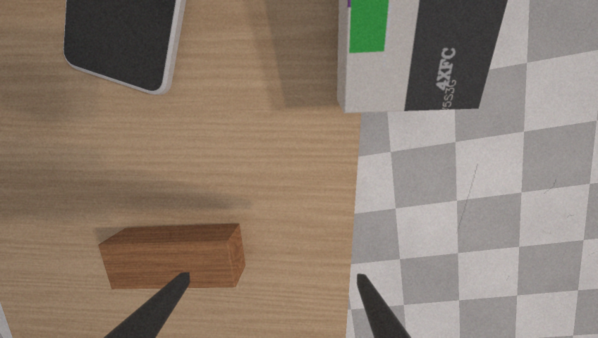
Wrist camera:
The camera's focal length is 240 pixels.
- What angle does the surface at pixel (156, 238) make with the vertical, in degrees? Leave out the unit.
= 0
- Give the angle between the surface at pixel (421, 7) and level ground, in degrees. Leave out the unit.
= 11
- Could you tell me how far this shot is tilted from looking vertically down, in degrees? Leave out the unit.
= 14
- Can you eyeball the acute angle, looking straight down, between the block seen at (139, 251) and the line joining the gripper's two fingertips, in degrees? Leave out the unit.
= 5
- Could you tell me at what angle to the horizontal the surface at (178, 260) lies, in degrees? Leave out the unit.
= 0
